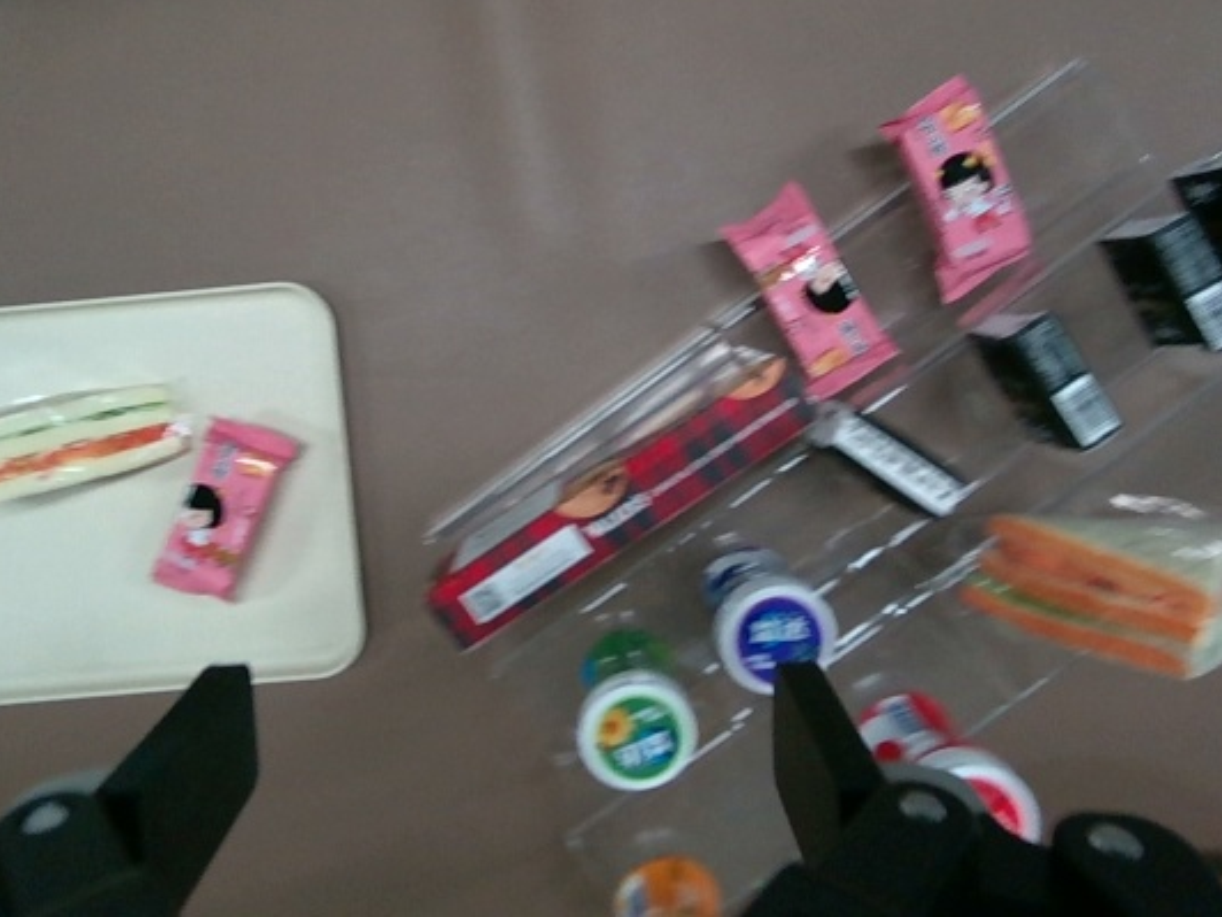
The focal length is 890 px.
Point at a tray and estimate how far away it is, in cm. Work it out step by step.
Position in the image: (88, 607)
Edges: (69, 302), (102, 694)
Apparent size = sqrt((102 - 69)^2 + (694 - 302)^2) = 393 px
True size: about 26.9 cm
Depth = focal length * true size / apparent size = 890 * 26.9 / 393 = 60.9 cm
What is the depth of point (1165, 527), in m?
0.410
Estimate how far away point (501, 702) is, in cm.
60.2
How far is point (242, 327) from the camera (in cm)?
59.1
